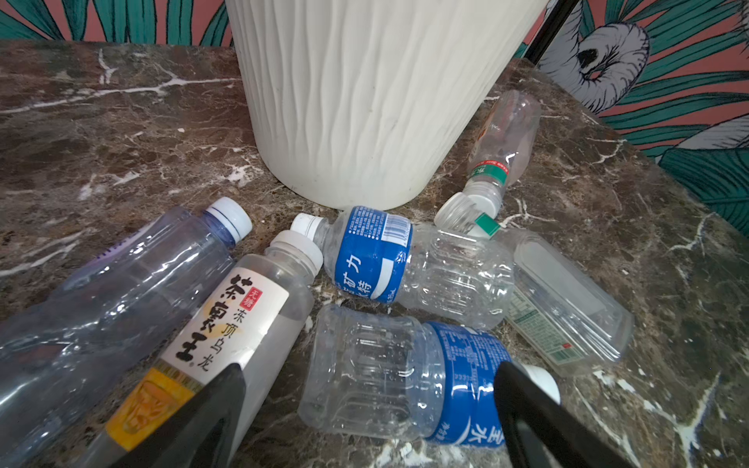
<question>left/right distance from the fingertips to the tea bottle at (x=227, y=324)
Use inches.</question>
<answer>Left by 2.8 in</answer>
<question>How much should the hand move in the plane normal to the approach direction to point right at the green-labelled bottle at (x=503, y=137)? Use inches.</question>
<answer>Right by 6.5 in and up by 1.4 in</answer>
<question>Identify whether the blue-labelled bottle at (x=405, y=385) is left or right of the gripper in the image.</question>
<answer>Right</answer>
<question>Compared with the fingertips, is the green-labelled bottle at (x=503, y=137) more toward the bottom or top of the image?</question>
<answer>Top</answer>
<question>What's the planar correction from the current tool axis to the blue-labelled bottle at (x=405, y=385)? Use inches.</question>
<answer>Right by 0.9 in and down by 1.9 in</answer>
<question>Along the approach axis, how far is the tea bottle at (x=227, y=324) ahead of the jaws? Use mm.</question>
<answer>40 mm</answer>
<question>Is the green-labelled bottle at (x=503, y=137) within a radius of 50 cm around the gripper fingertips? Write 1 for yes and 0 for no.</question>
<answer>1</answer>
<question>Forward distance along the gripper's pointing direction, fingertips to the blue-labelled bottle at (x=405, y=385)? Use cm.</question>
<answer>2.9 cm</answer>
